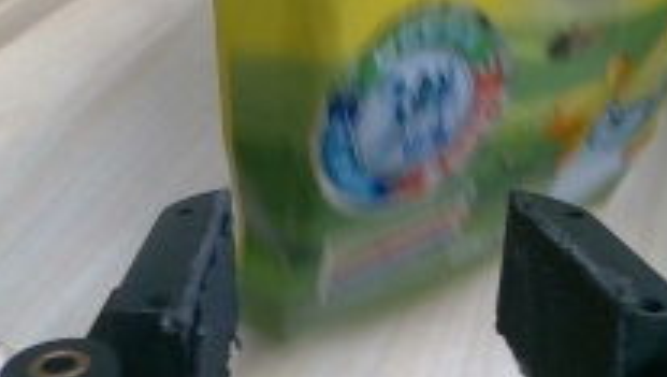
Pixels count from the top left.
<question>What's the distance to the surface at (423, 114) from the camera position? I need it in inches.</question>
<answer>6.0in</answer>
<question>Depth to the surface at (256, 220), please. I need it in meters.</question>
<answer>0.157m</answer>
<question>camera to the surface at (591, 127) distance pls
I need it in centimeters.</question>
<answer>19.5cm</answer>
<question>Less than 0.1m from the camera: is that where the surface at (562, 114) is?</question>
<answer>no</answer>
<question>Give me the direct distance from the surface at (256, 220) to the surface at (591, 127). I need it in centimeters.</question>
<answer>9.9cm</answer>
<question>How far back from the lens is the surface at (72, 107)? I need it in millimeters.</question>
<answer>222mm</answer>
